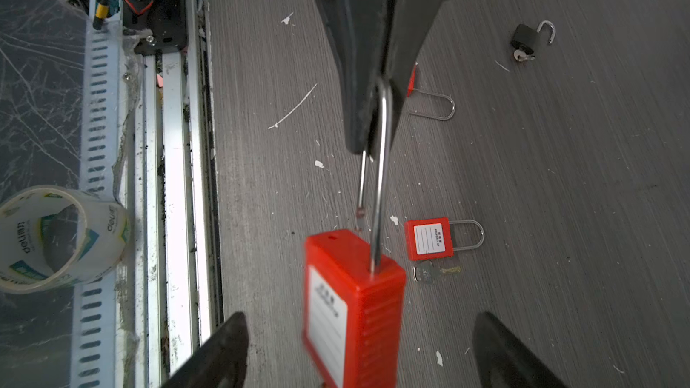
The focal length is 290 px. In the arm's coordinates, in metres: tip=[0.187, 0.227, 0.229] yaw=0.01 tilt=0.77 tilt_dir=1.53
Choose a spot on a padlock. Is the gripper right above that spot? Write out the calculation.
Padlock: pixel (355, 281)
Spot straight below the gripper: (361, 325)
Error right in the picture: about -0.003 m
Error up in the picture: about 0.014 m
Picture right, in the arm's axes = (cos(yaw), sin(yaw)) = (cos(0.01), sin(0.01)) = (1.000, 0.010)
Picture up, in the arm's axes = (-sin(yaw), cos(yaw)) = (-0.010, 1.000)
Move = error right * picture right + error up * picture up = -0.003 * (1.000, 0.010) + 0.014 * (-0.010, 1.000) = (-0.003, 0.014) m
New position = tip + move = (0.187, 0.227) + (-0.003, 0.014) = (0.184, 0.241) m
Distance to move = sqrt((-0.003)^2 + 0.014^2) = 0.014 m
Lined up (within 0.02 m)? 0.014 < 0.02, so yes
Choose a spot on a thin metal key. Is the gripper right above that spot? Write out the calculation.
Thin metal key: pixel (426, 272)
Spot straight below the gripper: (361, 325)
Error right in the picture: about 0.082 m
Error up in the picture: about 0.005 m
Picture right, in the arm's axes = (cos(yaw), sin(yaw)) = (cos(0.01), sin(0.01)) = (1.000, 0.010)
Picture up, in the arm's axes = (-sin(yaw), cos(yaw)) = (-0.010, 1.000)
Move = error right * picture right + error up * picture up = 0.082 * (1.000, 0.010) + 0.005 * (-0.010, 1.000) = (0.082, 0.006) m
New position = tip + move = (0.187, 0.227) + (0.082, 0.006) = (0.269, 0.233) m
Distance to move = sqrt(0.082^2 + 0.006^2) = 0.082 m
Lined up (within 0.02 m)? 0.082 >= 0.02, so no
